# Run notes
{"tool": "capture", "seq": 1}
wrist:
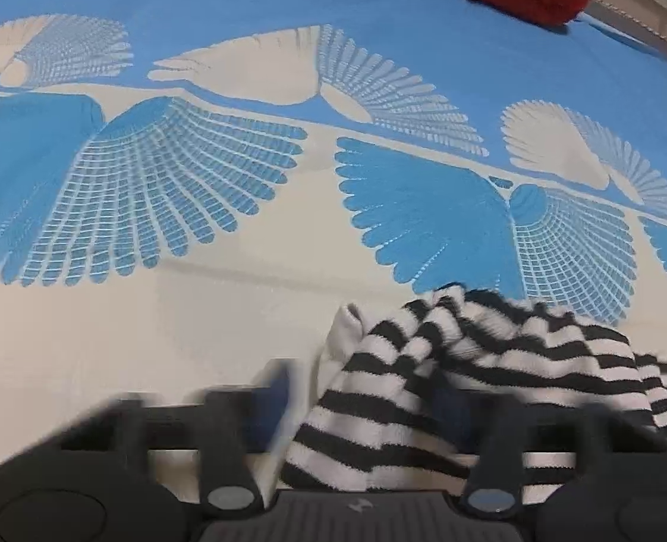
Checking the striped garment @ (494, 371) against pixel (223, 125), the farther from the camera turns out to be pixel (223, 125).
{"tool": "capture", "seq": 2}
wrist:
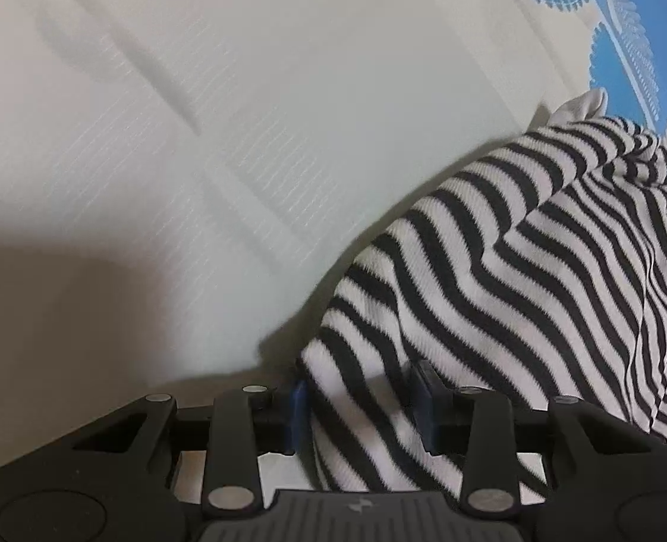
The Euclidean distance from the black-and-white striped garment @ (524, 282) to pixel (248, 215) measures 0.11 metres.
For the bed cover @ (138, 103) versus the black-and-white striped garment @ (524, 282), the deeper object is the black-and-white striped garment.
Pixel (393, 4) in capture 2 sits 0.18 metres from the camera.
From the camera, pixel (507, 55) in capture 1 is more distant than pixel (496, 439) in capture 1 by 0.41 metres.
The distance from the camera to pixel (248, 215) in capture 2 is 0.15 metres.
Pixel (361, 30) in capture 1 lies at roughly 0.42 metres from the camera.
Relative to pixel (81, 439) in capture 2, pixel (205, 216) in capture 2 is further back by 0.07 metres.
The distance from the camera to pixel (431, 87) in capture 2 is 0.19 metres.
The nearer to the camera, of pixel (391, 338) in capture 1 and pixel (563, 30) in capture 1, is pixel (391, 338) in capture 1.
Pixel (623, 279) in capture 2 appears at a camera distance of 0.18 metres.
